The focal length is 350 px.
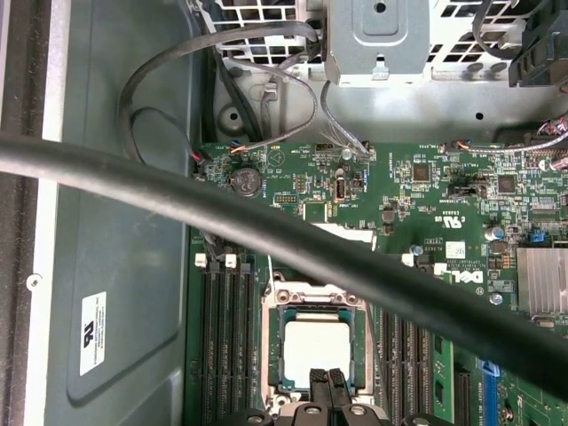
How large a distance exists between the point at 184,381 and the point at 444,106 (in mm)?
275

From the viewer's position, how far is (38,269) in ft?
0.336

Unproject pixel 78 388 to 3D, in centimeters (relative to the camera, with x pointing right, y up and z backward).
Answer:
(-7.8, -6.5, -13.1)

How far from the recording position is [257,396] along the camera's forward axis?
238 millimetres

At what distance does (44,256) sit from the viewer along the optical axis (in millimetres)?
104

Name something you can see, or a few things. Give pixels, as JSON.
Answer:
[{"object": "thick black cable", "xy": [355, 267]}]

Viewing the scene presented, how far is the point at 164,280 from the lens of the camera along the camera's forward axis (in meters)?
0.212

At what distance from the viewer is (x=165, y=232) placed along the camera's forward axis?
8.39 inches

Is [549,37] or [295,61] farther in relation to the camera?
[295,61]

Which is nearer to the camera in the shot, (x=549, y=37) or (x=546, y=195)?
(x=549, y=37)

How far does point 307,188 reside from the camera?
0.814ft

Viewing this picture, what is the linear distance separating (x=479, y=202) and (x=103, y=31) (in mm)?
239

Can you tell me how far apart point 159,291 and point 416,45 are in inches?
7.40

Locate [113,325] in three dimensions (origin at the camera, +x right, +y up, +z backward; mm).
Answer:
(-76, -48, -155)

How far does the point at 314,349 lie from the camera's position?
0.754 feet

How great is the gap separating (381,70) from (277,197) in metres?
0.113

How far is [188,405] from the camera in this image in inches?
9.45

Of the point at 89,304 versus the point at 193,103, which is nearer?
the point at 89,304
